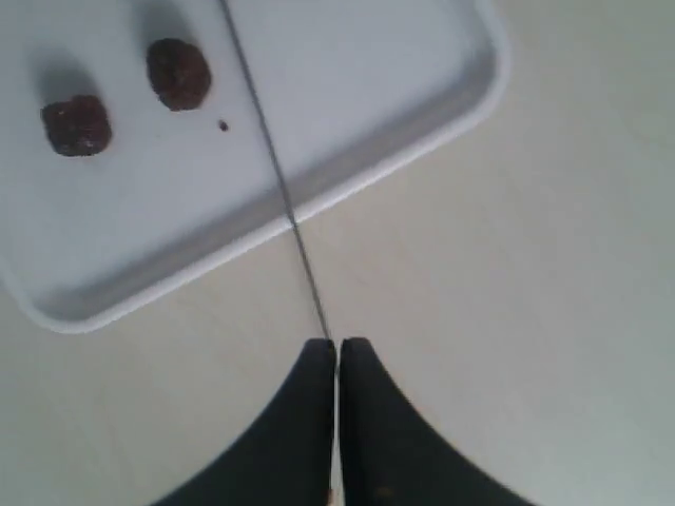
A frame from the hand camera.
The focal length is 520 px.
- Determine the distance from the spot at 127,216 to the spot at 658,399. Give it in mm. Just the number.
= 266
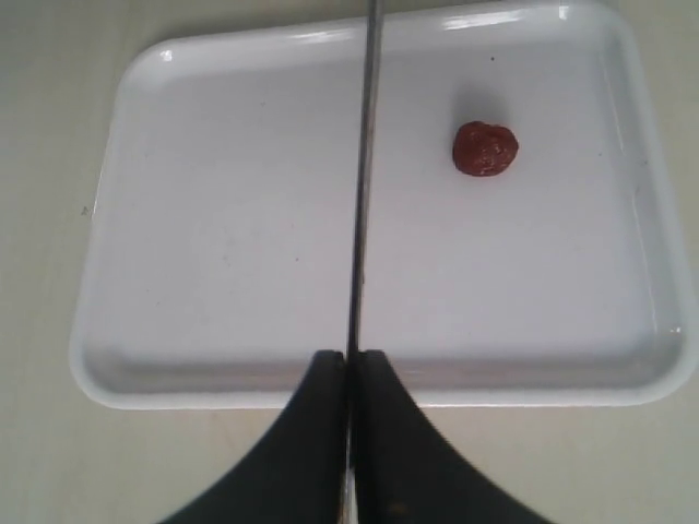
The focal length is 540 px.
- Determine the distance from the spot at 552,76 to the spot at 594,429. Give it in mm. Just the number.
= 160
